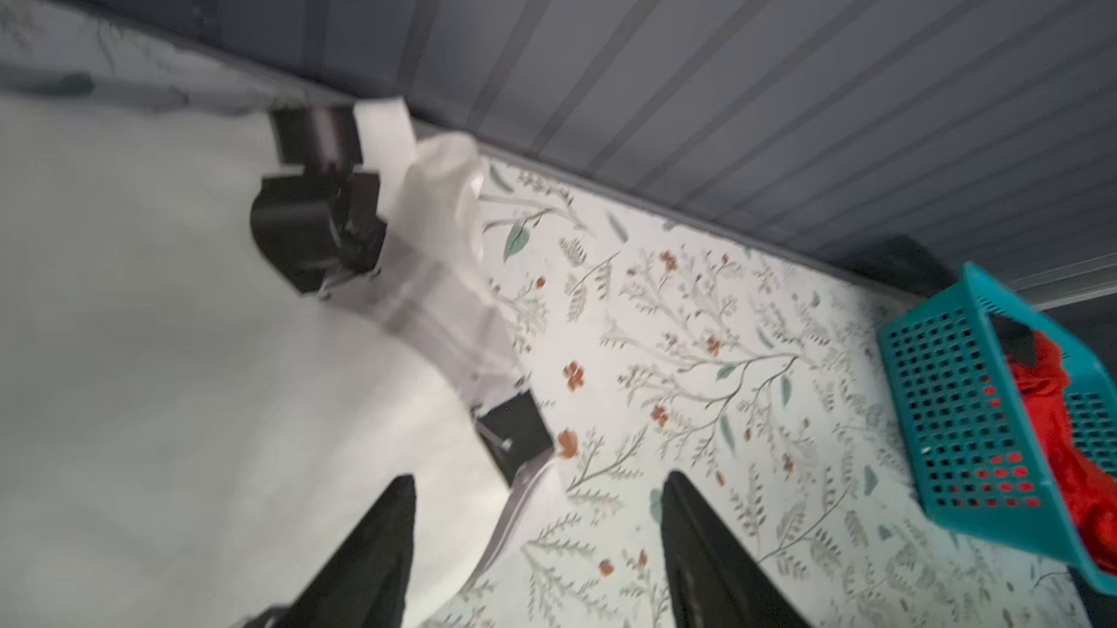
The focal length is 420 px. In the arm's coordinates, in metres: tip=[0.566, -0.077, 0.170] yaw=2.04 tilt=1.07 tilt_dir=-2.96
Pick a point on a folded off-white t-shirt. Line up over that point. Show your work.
Folded off-white t-shirt: at (131, 337)
Going straight down, the gripper lands at: (395, 513)
Gap right in the picture ~ -0.107 m
Gap up in the picture ~ 0.048 m
Picture right, in the arm's axes = (cos(yaw), sin(yaw)) = (cos(2.04), sin(2.04)) = (-0.452, 0.892)
Picture up, in the arm's axes = (-sin(yaw), cos(yaw)) = (-0.892, -0.452)
Move = gap right * picture right + gap up * picture up = -0.107 * (-0.452, 0.892) + 0.048 * (-0.892, -0.452) = (0.006, -0.117) m
New position = tip + move = (0.566, -0.077) + (0.006, -0.117) = (0.572, -0.194) m
Distance to move = sqrt(0.006**2 + (-0.117)**2) = 0.117 m
Lined up to begin with (within 0.02 m)? 0.117 >= 0.02, so no
